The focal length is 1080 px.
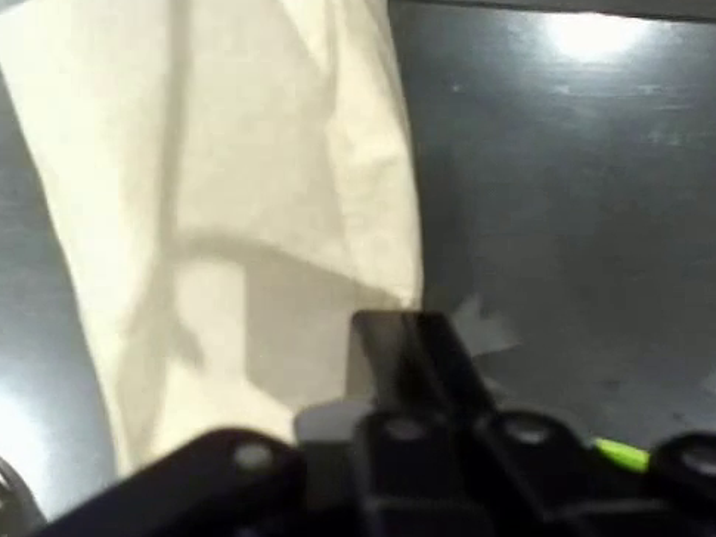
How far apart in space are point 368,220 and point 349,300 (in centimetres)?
1.4

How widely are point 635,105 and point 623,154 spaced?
0.062ft

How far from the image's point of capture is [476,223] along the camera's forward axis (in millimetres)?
423

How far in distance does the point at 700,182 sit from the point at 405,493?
1.144ft

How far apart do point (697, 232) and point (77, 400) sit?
0.245 meters

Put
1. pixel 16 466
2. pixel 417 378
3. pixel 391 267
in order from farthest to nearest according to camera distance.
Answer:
pixel 16 466
pixel 391 267
pixel 417 378

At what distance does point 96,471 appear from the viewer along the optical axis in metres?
0.408

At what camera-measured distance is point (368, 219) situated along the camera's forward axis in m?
0.187

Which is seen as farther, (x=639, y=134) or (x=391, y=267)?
(x=639, y=134)

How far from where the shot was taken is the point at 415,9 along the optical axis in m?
0.418

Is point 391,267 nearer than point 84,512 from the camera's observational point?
No

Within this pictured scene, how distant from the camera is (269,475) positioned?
116 millimetres

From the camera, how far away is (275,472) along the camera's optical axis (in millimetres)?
117

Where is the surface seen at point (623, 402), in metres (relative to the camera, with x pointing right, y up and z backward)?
(0.100, -0.051, -0.431)

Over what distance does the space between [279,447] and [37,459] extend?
310mm

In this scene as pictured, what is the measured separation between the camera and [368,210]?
18.8 cm

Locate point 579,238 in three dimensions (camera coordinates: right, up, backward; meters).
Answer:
(0.083, 0.012, -0.427)

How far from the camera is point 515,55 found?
424 millimetres

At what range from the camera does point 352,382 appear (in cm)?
16.1

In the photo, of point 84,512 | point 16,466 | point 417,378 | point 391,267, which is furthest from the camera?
point 16,466

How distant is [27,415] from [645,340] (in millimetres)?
239

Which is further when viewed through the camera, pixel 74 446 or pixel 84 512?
pixel 74 446

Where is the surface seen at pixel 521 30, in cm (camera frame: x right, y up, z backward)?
(6.1, 9.1, -42.4)
